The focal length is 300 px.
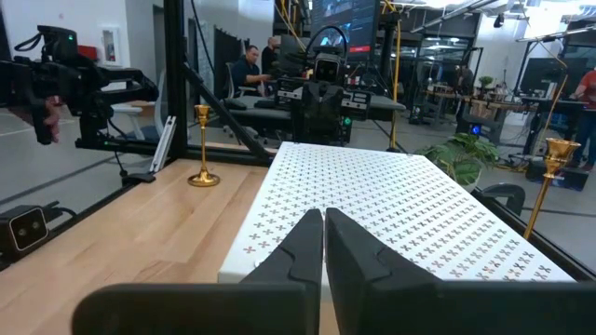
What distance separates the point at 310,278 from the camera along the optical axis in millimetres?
59

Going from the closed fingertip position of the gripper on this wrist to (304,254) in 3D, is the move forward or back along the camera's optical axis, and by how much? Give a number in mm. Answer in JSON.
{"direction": "back", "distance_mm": 40}

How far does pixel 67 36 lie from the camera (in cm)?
65.9

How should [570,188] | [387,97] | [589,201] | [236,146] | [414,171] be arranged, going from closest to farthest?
1. [414,171]
2. [236,146]
3. [387,97]
4. [589,201]
5. [570,188]

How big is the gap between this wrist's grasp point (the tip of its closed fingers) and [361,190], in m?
0.198

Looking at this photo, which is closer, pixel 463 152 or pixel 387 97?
pixel 463 152

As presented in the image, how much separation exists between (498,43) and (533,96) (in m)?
1.204

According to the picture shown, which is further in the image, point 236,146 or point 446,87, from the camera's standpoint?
point 446,87

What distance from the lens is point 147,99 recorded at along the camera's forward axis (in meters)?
0.918

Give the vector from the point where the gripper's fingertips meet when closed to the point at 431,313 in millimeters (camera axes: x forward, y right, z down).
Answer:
(-71, 7, 0)

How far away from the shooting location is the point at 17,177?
251.3 cm

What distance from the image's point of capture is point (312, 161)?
0.382 m

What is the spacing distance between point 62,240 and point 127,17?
5133 mm

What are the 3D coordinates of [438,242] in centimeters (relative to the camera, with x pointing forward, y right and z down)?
(21.6, 10.2, 5.3)

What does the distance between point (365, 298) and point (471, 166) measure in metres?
0.679

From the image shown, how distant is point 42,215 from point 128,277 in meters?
0.158

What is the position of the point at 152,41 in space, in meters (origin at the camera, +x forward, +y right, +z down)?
(4.832, -2.335, -2.076)

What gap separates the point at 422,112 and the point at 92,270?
4789 millimetres

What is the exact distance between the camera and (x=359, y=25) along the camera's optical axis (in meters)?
1.092

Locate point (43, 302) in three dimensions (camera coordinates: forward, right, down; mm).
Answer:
(311, -264, 139)

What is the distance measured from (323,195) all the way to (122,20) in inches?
210.60

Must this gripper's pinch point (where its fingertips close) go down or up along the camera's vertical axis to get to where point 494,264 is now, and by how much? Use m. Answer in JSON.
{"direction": "down", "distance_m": 0.044}

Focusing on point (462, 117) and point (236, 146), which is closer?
point (236, 146)

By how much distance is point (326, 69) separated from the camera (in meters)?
0.587

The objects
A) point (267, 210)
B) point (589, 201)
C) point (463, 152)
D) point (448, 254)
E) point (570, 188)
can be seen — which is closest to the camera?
point (448, 254)

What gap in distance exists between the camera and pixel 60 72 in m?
0.639

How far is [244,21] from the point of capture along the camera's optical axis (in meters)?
4.795
